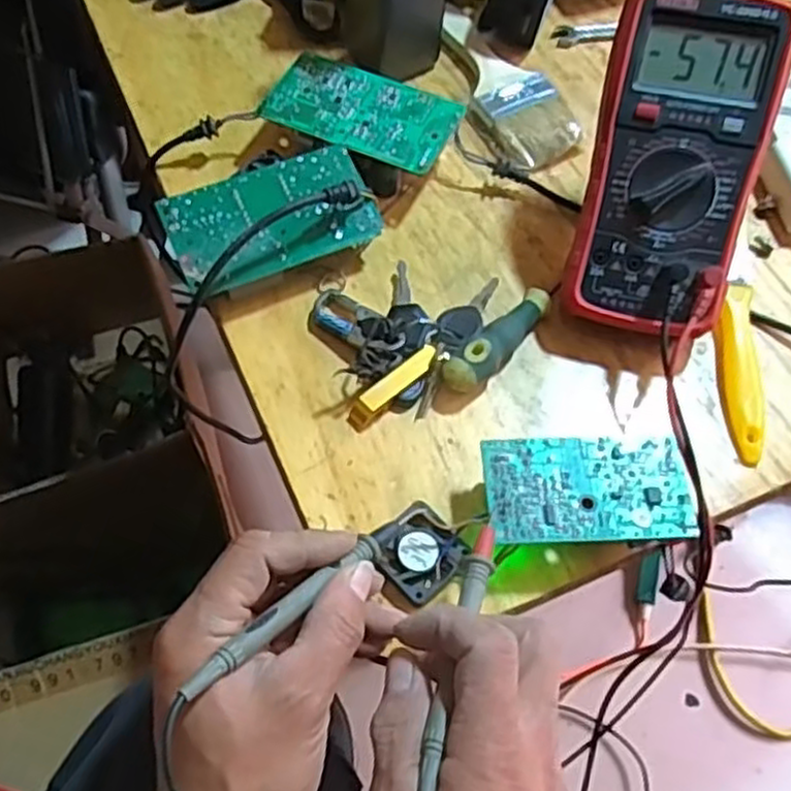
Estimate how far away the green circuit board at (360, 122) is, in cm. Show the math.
Edge pixels: (277, 80), (447, 143)
Physical size ≈ 12.0 cm
Apparent size = √((447 - 277)² + (143 - 80)²) = 181 px
Focal length ≈ 780 px
Depth = focal length × physical size / apparent size = 780 × 12.0 / 181 = 51.7 cm
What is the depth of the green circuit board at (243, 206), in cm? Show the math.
Edge pixels: (167, 252), (365, 187)
Physical size ≈ 12.7 cm
Apparent size = √((365 - 167)² + (252 - 187)²) = 208 px
Depth = focal length × physical size / apparent size = 780 × 12.7 / 208 = 47.6 cm
